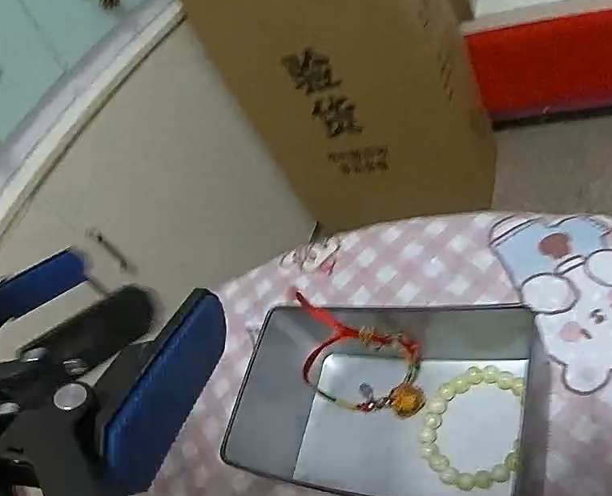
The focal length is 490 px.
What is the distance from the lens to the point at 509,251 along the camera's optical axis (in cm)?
29.4

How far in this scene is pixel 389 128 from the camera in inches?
38.94

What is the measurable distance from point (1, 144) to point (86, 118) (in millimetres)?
172

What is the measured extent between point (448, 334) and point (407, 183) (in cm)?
89.5

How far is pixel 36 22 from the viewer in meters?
0.76

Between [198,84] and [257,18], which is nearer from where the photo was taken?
[257,18]

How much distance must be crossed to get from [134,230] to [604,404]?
0.82 m

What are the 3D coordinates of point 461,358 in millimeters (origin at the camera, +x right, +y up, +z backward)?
(83, -63, -262)

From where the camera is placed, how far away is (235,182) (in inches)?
43.52

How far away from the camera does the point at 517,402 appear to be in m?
0.23

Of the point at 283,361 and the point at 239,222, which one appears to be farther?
the point at 239,222

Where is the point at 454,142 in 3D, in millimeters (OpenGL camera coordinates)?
(307, 219, -979)

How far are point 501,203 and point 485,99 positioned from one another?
0.946 ft

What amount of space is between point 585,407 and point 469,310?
0.09 m

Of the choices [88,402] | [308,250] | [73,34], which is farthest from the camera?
[73,34]

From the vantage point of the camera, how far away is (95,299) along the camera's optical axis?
0.80m

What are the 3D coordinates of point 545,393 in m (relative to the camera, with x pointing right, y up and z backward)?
(0.110, -0.075, -0.214)

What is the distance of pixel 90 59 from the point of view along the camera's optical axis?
2.909 feet

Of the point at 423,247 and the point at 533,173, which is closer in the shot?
the point at 423,247

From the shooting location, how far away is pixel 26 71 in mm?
762

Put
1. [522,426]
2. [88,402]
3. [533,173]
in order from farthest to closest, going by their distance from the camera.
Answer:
1. [533,173]
2. [522,426]
3. [88,402]

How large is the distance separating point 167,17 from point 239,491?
94.1cm

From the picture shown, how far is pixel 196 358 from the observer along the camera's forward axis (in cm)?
10.7
